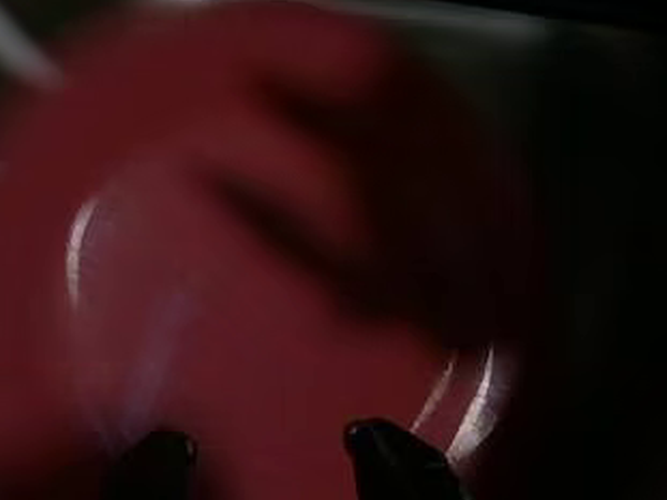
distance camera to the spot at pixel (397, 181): 11 inches
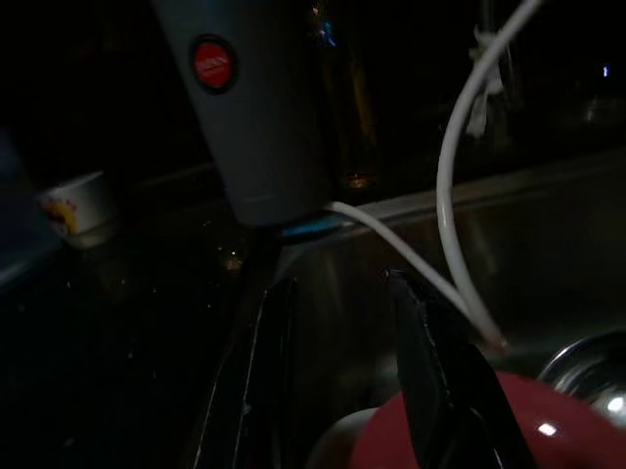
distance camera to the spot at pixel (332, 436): 12 inches
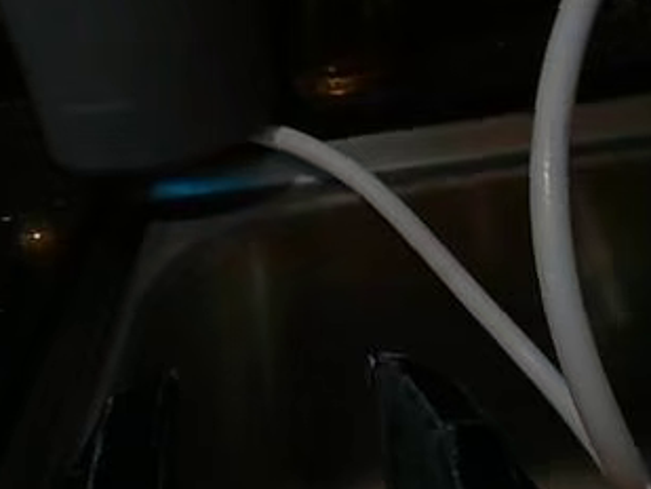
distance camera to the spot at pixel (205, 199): 15 inches
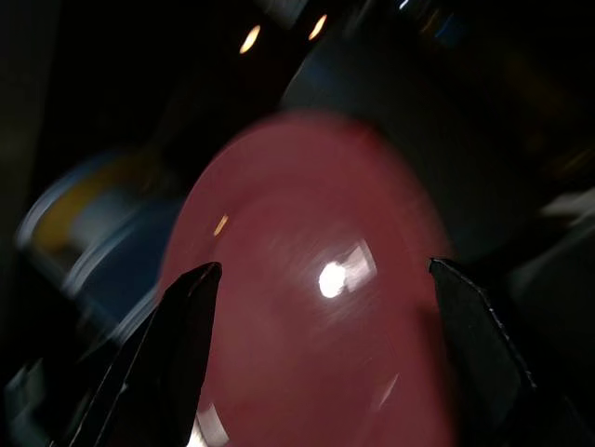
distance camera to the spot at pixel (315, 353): 7 inches
